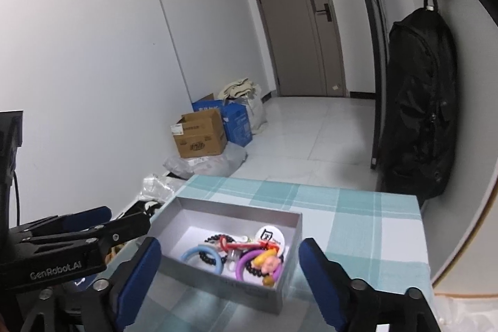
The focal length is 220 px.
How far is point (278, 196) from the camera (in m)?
0.35
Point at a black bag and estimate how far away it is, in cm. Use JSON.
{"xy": [413, 155], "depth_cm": 31.9}
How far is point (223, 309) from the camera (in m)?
0.21
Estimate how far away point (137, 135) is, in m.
1.05
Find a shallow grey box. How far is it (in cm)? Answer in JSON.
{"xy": [185, 222], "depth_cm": 32.5}
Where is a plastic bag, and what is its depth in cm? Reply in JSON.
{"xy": [224, 164], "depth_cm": 116.9}
